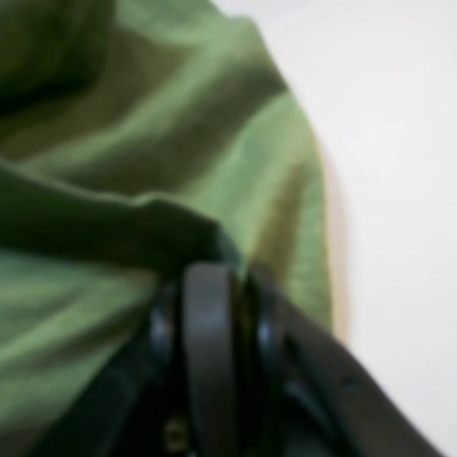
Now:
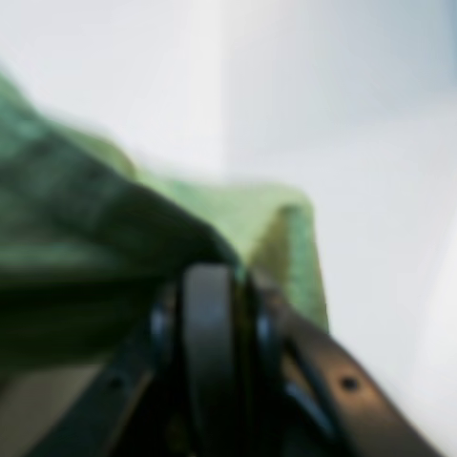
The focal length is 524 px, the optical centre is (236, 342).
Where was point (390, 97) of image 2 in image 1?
out of view
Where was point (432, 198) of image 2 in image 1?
out of view
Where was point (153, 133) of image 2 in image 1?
out of view
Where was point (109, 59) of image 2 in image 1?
out of view
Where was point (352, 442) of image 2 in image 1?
on the gripper
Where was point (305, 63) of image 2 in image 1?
out of view
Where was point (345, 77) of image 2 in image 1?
out of view
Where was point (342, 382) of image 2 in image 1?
on the gripper
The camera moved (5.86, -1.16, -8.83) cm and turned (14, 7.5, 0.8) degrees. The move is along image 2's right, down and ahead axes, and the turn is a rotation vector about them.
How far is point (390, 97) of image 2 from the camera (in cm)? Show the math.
Same point in image 1: out of view, so can't triangulate
Depth by eye ≈ 31.9 cm
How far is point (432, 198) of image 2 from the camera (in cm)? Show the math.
Same point in image 1: out of view, so can't triangulate
Depth by eye ≈ 30.0 cm
